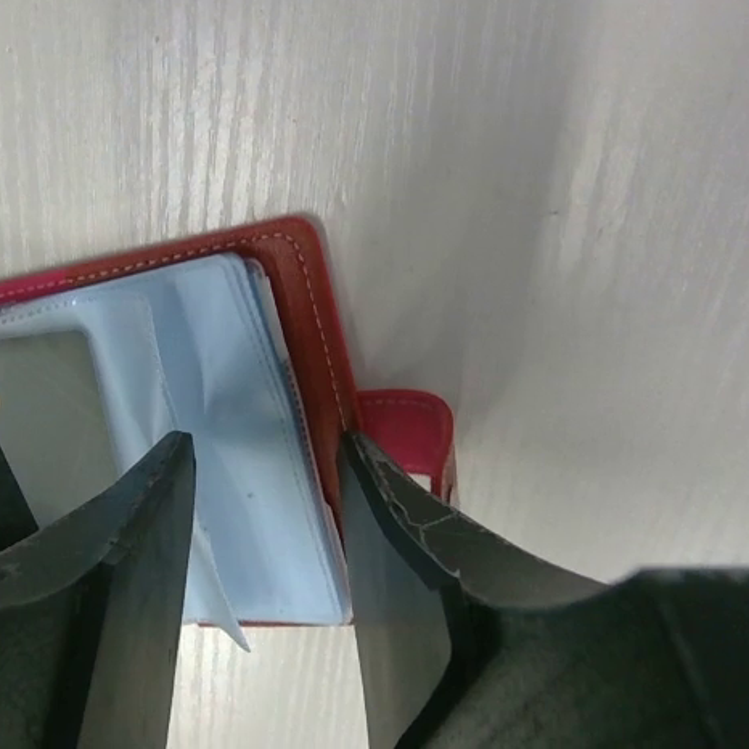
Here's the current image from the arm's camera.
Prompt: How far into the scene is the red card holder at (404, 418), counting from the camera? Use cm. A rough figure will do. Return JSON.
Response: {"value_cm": 15}

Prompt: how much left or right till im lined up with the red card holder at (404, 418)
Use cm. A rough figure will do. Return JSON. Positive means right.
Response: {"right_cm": 3}

